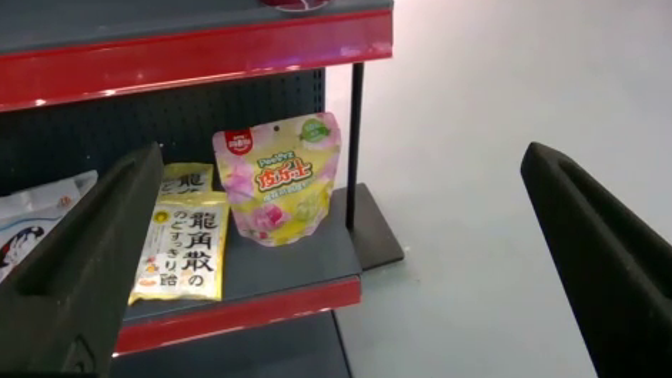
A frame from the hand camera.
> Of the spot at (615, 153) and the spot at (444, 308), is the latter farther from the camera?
no
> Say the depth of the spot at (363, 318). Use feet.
approximately 3.9 feet
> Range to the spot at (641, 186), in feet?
approximately 5.2 feet
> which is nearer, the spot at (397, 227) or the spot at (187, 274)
the spot at (187, 274)
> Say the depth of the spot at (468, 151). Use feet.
approximately 5.3 feet
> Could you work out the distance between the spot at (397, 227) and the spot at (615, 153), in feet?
approximately 2.9 feet
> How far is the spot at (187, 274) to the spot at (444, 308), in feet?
approximately 2.5 feet
